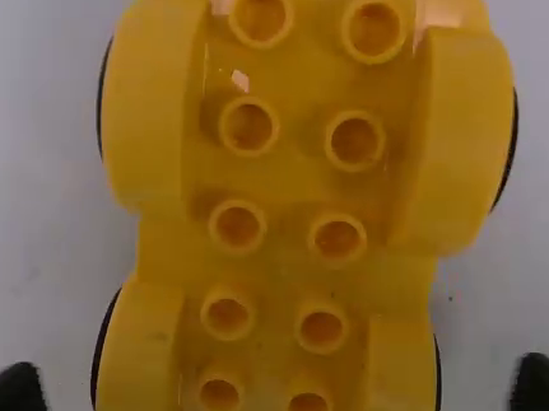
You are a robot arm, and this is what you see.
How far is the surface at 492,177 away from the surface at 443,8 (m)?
0.027 m.

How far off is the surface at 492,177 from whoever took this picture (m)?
0.066 m.

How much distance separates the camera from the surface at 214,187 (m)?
0.079 m.

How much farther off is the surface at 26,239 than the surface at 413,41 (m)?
0.036 m.

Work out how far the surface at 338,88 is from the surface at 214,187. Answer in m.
0.024 m.

